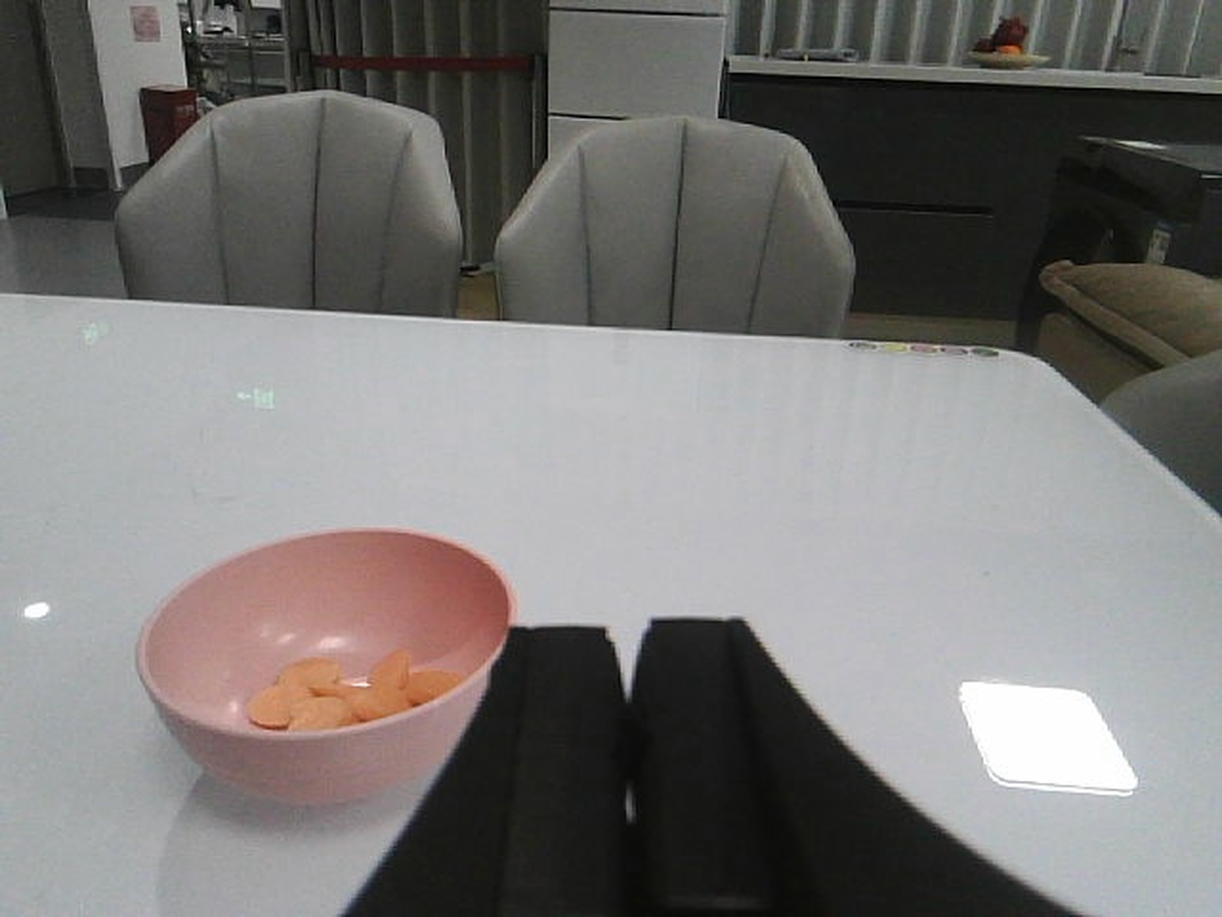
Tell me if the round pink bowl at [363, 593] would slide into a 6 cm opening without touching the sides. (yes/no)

No

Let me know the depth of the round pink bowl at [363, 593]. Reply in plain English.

The estimated depth of the round pink bowl at [363, 593] from the camera is 0.414 m.

